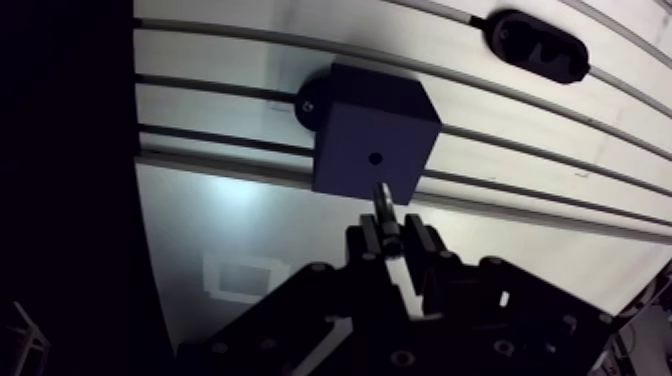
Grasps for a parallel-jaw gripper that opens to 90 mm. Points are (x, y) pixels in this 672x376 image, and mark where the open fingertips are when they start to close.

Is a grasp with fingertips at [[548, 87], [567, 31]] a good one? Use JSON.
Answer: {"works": true}

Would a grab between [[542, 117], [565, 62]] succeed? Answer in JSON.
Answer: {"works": false, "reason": "finger_hits_object"}

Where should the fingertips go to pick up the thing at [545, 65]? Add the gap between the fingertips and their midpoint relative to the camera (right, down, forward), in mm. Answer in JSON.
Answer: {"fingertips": [[541, 83], [561, 31]], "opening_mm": 49, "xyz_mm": [186, -108, 255]}

